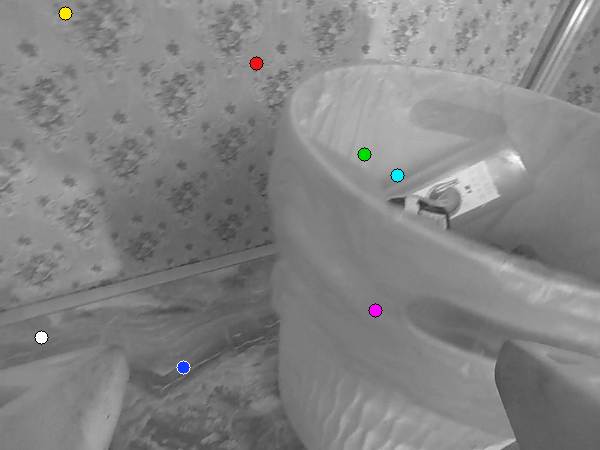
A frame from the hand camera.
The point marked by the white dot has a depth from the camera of 15.6 in.
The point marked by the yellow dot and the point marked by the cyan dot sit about 13.0 in from each other.
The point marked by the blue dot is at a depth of 15.4 in.
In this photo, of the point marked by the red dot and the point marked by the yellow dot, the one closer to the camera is the point marked by the yellow dot.
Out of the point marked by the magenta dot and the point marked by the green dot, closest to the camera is the point marked by the magenta dot.
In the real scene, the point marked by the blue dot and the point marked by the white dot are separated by 6.3 in, point to point.
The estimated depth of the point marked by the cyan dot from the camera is 15.3 in.
